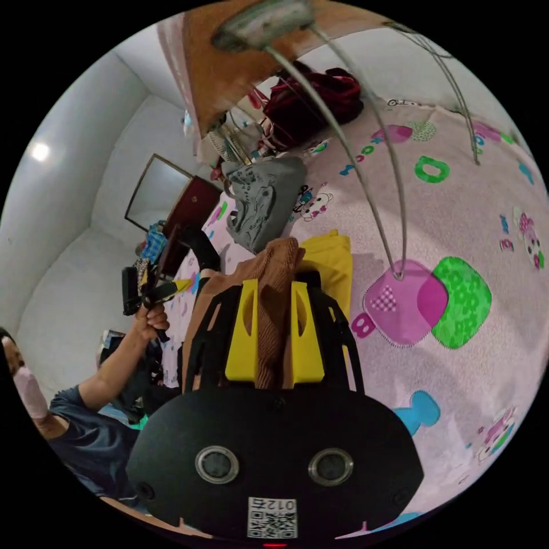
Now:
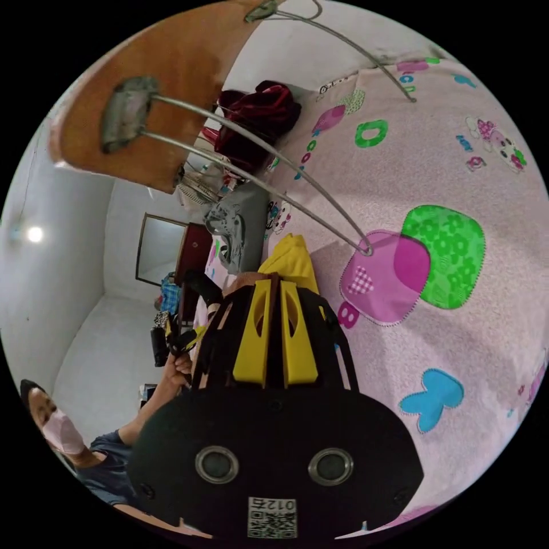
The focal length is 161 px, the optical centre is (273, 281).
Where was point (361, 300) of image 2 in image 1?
[381, 316]
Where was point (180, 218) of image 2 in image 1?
[188, 168]
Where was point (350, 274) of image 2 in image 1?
[377, 289]
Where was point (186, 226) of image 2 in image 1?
[191, 178]
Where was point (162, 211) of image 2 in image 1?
[172, 156]
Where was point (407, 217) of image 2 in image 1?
[441, 261]
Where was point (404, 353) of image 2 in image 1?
[403, 372]
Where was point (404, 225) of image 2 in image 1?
[437, 266]
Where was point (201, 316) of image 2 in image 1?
[185, 273]
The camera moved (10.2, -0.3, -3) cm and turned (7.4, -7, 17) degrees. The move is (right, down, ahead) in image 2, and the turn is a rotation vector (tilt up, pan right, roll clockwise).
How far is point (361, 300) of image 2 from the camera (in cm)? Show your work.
In image 1: (381, 316)
Lens distortion: too large to triangulate
Estimated depth ≈ 27.4 cm
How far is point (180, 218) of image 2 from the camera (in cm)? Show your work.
In image 1: (188, 168)
Lens distortion: too large to triangulate
Estimated depth ≈ 383.0 cm
